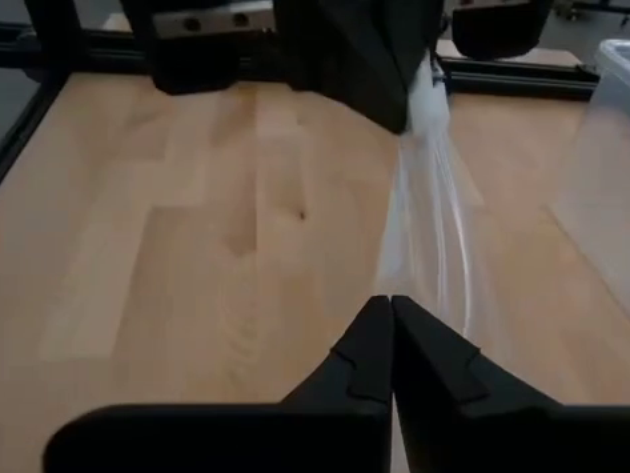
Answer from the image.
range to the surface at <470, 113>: 524 mm
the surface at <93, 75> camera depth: 503 mm
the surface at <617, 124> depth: 310 mm
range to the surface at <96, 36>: 527 mm
